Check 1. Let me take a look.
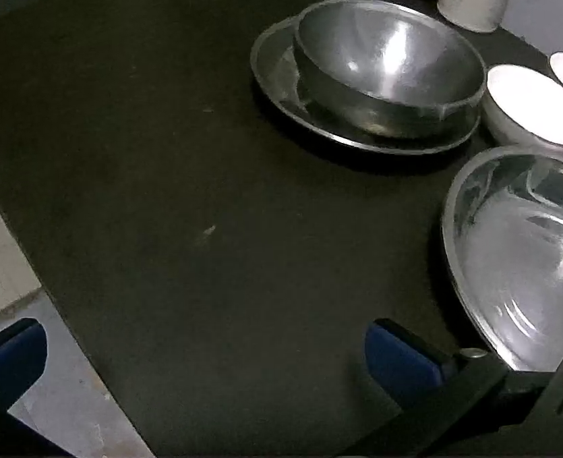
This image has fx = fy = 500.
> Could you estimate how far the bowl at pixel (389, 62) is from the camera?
32.3 centimeters.
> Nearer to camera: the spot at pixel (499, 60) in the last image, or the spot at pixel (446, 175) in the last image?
The spot at pixel (446, 175) in the last image.
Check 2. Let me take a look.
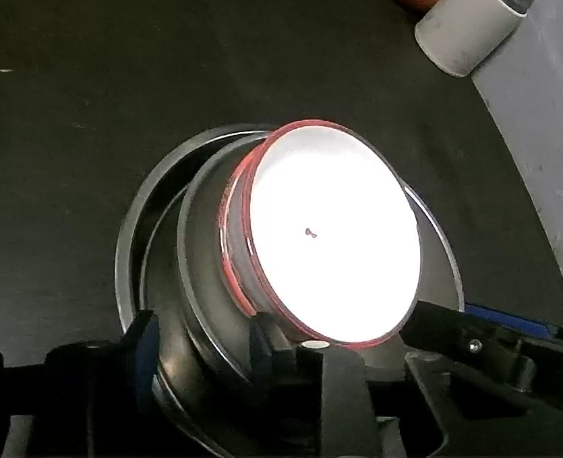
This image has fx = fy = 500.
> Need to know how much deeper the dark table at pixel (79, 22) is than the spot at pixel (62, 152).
3.7 centimeters.
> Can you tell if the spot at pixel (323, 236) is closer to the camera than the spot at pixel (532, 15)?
Yes.
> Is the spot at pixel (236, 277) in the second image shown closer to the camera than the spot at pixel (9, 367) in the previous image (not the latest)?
No.
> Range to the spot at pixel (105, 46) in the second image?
25.8 centimeters.
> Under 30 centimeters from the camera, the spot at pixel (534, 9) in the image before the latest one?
No.
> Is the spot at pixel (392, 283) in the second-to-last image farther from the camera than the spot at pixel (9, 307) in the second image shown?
Yes.
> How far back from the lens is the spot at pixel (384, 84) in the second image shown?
36.4 centimeters.
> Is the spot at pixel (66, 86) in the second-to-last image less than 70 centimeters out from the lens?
Yes.
